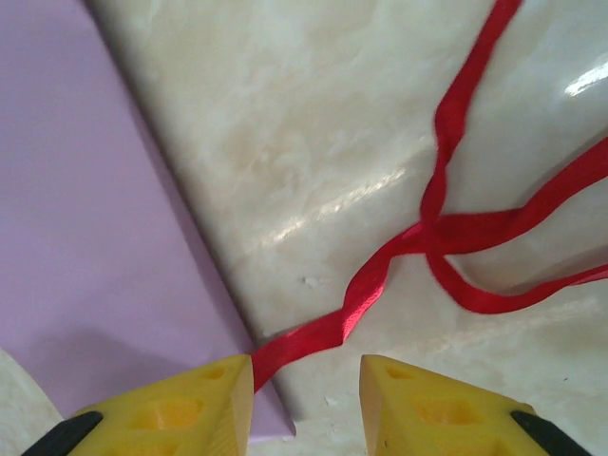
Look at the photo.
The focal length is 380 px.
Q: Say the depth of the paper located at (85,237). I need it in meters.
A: 0.239
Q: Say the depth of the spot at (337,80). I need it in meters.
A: 0.163
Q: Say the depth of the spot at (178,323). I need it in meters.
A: 0.228
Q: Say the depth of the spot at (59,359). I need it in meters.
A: 0.269
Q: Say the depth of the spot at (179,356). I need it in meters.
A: 0.235
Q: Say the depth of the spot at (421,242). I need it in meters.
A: 0.165
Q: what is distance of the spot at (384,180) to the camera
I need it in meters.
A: 0.168
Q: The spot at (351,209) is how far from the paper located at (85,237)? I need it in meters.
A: 0.175
